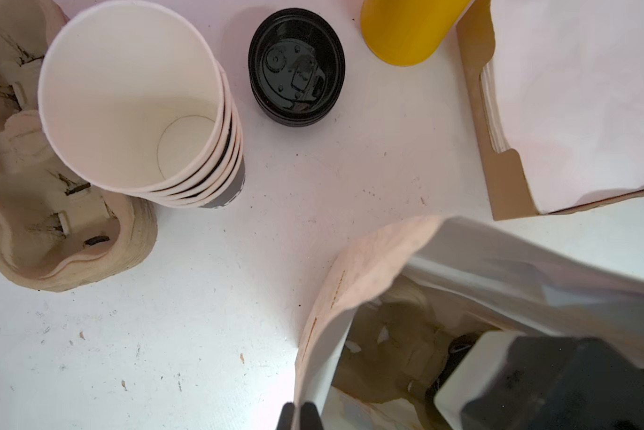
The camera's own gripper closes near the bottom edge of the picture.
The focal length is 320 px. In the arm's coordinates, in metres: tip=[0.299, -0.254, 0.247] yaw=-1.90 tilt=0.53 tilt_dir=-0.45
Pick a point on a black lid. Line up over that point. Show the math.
Black lid: pixel (296, 54)
Where the gripper would land: (280, 311)
Error right in the picture ≈ 0.014 m
Error up in the picture ≈ 0.235 m
Picture right, in the arm's axes = (cos(yaw), sin(yaw)) = (cos(-1.90), sin(-1.90)) = (-0.323, -0.946)
Picture up, in the arm's axes = (-sin(yaw), cos(yaw)) = (0.946, -0.323)
Move = error right * picture right + error up * picture up = 0.014 * (-0.323, -0.946) + 0.235 * (0.946, -0.323) = (0.218, -0.089) m
New position = tip + move = (0.299, -0.254) + (0.218, -0.089) = (0.517, -0.343) m
Length of the move = sqrt(0.218^2 + (-0.089)^2) = 0.235 m
Lined up to begin with (within 0.02 m)? 0.235 >= 0.02, so no
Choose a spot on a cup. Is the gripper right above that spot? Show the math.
Cup: pixel (130, 86)
Where the gripper would land: (280, 311)
Error right in the picture ≈ -0.098 m
Error up in the picture ≈ 0.149 m
Picture right, in the arm's axes = (cos(yaw), sin(yaw)) = (cos(-1.90), sin(-1.90)) = (-0.323, -0.946)
Picture up, in the arm's axes = (-sin(yaw), cos(yaw)) = (0.946, -0.323)
Move = error right * picture right + error up * picture up = -0.098 * (-0.323, -0.946) + 0.149 * (0.946, -0.323) = (0.173, 0.045) m
New position = tip + move = (0.299, -0.254) + (0.173, 0.045) = (0.472, -0.209) m
Length of the move = sqrt(0.173^2 + 0.045^2) = 0.179 m
Lined up (within 0.02 m)? 0.179 >= 0.02, so no
